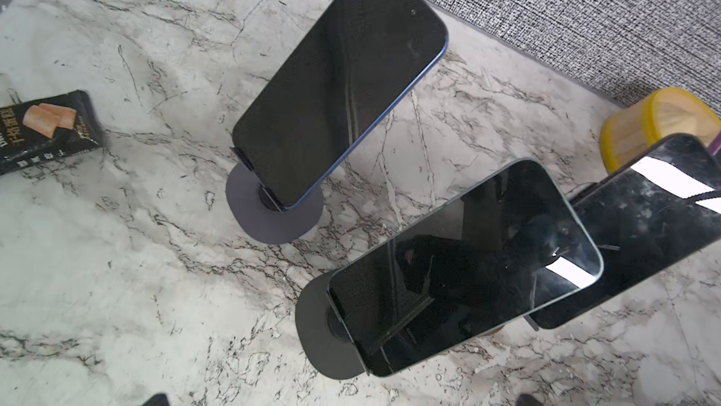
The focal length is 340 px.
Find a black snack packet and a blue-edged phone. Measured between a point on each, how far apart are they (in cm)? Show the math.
Black snack packet: pixel (34, 133), depth: about 24.1 cm
Blue-edged phone: pixel (338, 82), depth: about 21.3 cm
Gap across the image: about 21.5 cm
Depth gap = 24.1 - 21.3 = 2.8 cm
Distance = sqrt(gap across the image^2 + depth gap^2) = sqrt(21.5^2 + 2.8^2) = 21.7 cm
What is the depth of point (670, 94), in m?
0.43
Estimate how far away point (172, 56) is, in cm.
31.3
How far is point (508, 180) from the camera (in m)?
0.18
